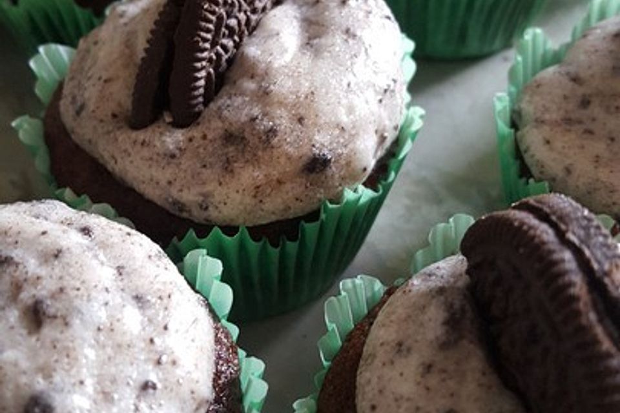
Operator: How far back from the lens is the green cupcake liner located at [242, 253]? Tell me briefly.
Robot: 251 mm from the camera.
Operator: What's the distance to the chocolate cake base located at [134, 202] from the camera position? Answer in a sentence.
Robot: It's 250 mm away.
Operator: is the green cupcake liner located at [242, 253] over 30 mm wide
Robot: yes
